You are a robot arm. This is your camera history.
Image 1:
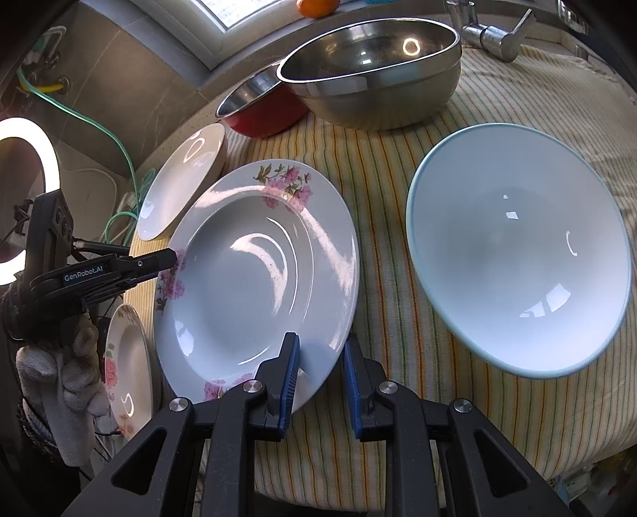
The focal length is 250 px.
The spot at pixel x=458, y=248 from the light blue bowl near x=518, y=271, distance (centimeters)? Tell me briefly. Somewhere around 4.1cm.
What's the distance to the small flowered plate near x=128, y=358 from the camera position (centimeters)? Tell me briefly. About 25.0cm from the camera.
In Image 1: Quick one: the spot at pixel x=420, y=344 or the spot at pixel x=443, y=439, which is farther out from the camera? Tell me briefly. I think the spot at pixel x=420, y=344.
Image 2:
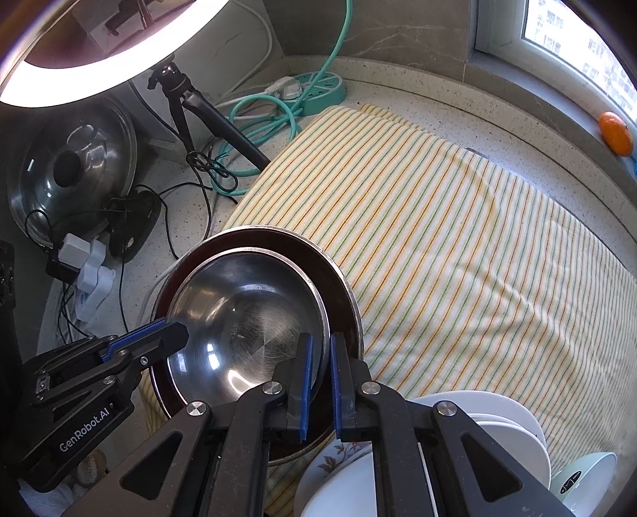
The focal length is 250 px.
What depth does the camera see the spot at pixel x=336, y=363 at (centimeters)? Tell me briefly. About 9.4cm from the camera.
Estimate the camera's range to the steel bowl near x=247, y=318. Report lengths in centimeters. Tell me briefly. 16.0cm or so.
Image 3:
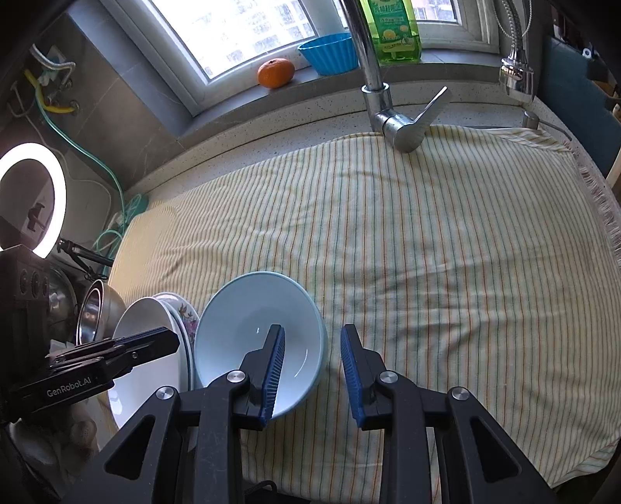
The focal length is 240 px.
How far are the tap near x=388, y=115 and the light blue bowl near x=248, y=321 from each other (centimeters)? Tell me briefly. I'd say 27.8cm.
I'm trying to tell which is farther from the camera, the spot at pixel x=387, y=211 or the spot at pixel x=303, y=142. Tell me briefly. My answer is the spot at pixel x=303, y=142.
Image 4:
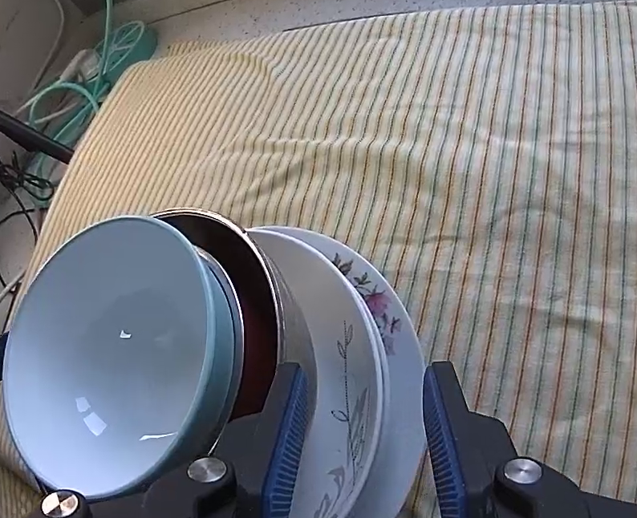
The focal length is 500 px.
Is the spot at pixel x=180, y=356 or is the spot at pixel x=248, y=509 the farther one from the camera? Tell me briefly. The spot at pixel x=180, y=356.
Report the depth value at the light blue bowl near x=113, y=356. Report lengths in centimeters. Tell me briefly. Maybe 19.0cm.
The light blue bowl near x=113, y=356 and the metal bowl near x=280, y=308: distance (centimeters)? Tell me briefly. I'd say 7.9cm.
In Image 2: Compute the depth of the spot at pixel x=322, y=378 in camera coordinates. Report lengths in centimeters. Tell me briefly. I'd say 11.4cm.
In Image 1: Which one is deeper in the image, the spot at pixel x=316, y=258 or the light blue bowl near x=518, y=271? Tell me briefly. The more distant is the spot at pixel x=316, y=258.
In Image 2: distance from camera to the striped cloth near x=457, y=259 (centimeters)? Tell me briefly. Around 17.9cm.
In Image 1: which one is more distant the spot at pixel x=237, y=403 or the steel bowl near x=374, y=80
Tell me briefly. Looks like the steel bowl near x=374, y=80.
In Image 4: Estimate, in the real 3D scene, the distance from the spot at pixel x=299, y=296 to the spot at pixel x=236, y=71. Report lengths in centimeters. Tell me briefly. approx 26.9cm
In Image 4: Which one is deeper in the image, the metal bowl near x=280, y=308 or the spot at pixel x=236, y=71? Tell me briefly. The spot at pixel x=236, y=71 is the farther one.
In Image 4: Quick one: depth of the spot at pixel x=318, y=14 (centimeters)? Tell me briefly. Looks like 47.5cm.
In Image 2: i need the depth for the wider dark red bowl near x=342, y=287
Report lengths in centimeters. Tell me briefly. Somewhere near 12.3cm.
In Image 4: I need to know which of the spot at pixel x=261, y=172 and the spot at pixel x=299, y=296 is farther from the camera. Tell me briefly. The spot at pixel x=261, y=172.
